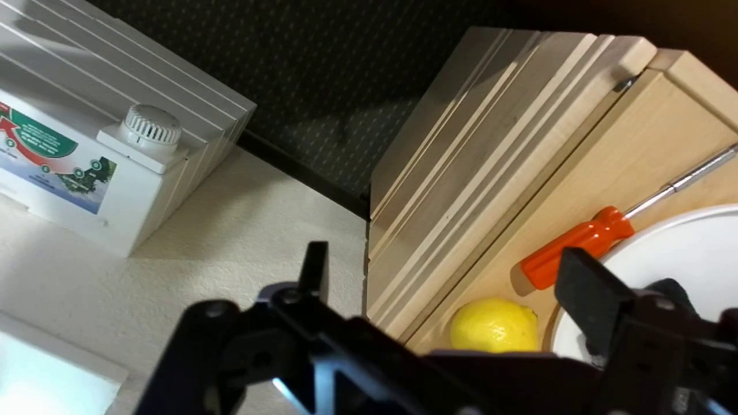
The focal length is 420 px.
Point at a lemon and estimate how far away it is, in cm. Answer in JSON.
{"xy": [493, 323], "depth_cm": 34.4}
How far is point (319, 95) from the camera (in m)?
1.053
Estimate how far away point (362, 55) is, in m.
1.012
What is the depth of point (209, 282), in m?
0.580
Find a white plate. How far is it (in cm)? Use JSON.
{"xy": [682, 249], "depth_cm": 36.1}
